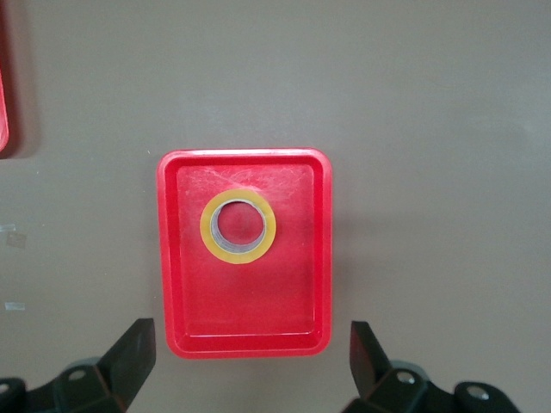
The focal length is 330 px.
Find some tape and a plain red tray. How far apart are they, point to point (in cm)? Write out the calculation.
Tape: pixel (232, 253), depth ≈ 49.3 cm
Plain red tray: pixel (264, 307), depth ≈ 55.7 cm
Offset in the image plane ≈ 10.9 cm
Depth offset = 55.7 − 49.3 = 6.4 cm
Straight-line distance = √(offset in the image plane² + depth offset²) = √(10.9² + 6.4²) = 12.6 cm
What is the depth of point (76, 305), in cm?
54.9
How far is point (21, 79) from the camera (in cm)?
50.5
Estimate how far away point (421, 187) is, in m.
0.539
